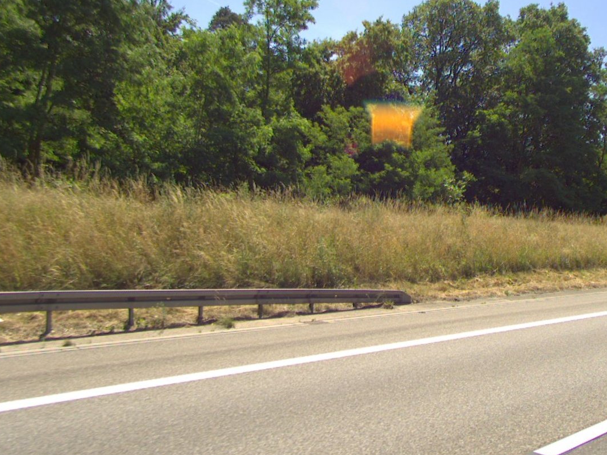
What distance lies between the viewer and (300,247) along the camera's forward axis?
1522cm

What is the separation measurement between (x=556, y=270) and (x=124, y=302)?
16.3m

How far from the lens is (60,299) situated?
30.7 feet

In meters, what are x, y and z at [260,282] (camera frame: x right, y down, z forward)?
(-1.00, 1.27, 13.61)

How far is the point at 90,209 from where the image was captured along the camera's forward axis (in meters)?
12.6

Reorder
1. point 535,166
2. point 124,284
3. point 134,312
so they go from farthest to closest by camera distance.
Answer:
point 535,166
point 124,284
point 134,312

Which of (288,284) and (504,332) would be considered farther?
(288,284)

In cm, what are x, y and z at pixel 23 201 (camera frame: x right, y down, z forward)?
(-548, -47, 1159)

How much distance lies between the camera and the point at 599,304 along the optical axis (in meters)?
13.8

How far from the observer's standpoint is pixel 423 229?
710 inches

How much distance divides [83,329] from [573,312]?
1008 cm

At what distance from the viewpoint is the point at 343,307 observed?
12.9m

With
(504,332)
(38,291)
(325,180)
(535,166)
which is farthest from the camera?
(535,166)

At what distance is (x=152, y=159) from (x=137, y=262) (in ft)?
40.3

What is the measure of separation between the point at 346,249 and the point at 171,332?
7.17m

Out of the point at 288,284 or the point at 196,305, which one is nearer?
the point at 196,305

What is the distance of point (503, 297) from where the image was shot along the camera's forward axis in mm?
15568

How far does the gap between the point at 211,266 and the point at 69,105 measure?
388 inches

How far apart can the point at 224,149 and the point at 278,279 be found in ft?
39.9

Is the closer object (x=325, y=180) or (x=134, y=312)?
(x=134, y=312)

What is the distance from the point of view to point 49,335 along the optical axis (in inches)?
358

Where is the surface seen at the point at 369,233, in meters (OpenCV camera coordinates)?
(2.07, 0.17, 17.40)

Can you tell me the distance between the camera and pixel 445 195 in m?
34.9
